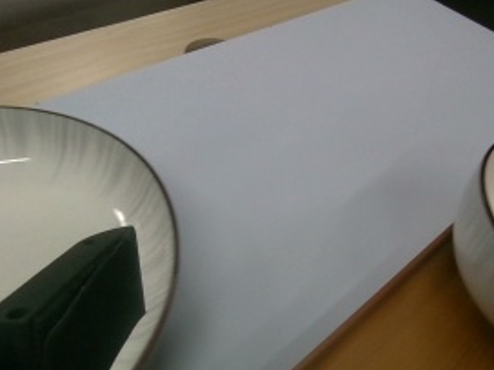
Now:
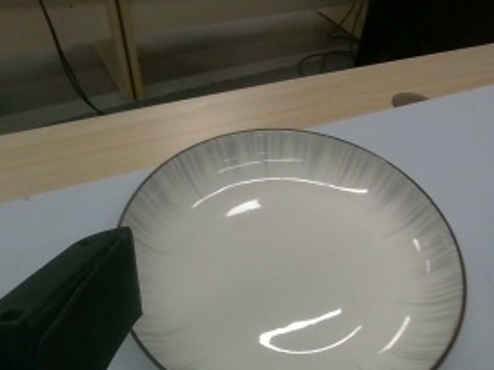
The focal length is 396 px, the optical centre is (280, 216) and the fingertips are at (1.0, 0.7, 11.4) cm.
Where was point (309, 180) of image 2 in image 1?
[21, 166]
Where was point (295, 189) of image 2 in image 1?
[4, 183]
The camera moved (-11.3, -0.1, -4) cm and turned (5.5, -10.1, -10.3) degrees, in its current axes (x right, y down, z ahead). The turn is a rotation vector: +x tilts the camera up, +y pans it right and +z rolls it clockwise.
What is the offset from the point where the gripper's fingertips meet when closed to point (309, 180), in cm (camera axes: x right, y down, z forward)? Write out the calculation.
Match in image 1: (21, 166)
Lens distortion: small
With the camera's turn undone = (21, 166) rotated by (-5.5, 10.1, 10.3) degrees = (121, 172)
Disparity in x = 121 − 309 = -188 px
Pixels from centre = 121 − 280 = -159 px
Depth = (focal length × move right − pixels from centre × move ahead) / disparity = (396 × (-11.3) − (-159) × (-4)) / (-188) = (-4474.8 − 636) / (-188) = -5110.8 / (-188) = 27.2 cm
Right of the camera = (x − centre x) × depth / focal length = (309 − 280) × 27.2 / 396 = 2.0 cm
Down from the camera = (y − centre y) × depth / focal length = (180 − 216) × 27.2 / 396 = -2.5 cm
Offset = (right, down, depth) − fingertips = (2.0, -2.5, 27.2) − (1.0, 0.7, 11.4) = (1.0, -3.2, 15.8) cm
Would the fingertips close on that exact spot? no
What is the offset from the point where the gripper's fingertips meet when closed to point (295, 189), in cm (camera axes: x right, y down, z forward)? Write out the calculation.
Match in image 1: (4, 183)
Lens distortion: small
With the camera's turn undone = (4, 183) rotated by (-5.5, 10.1, 10.3) degrees = (104, 184)
Disparity in x = 104 − 295 = -191 px
Pixels from centre = 104 − 280 = -176 px
Depth = (focal length × move right − pixels from centre × move ahead) / disparity = (396 × (-11.3) − (-176) × (-4)) / (-191) = (-4474.8 − 704) / (-191) = -5178.8 / (-191) = 27.1 cm
Right of the camera = (x − centre x) × depth / focal length = (295 − 280) × 27.1 / 396 = 1.0 cm
Down from the camera = (y − centre y) × depth / focal length = (189 − 216) × 27.1 / 396 = -1.8 cm
Offset = (right, down, depth) − fingertips = (1.0, -1.8, 27.1) − (1.0, 0.7, 11.4) = (0.0, -2.5, 15.7) cm
Would the fingertips close on that exact spot? no
